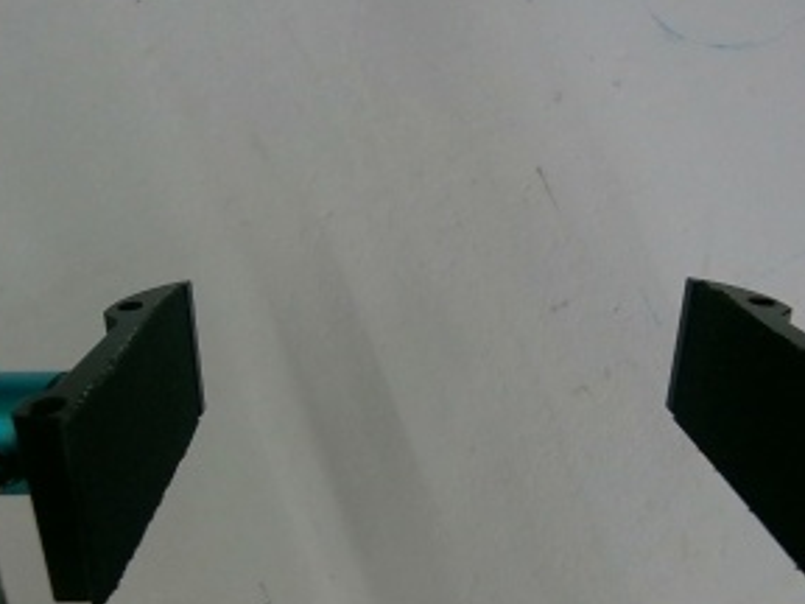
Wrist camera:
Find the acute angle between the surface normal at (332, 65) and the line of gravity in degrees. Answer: 0
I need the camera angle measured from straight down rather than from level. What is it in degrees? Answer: 9
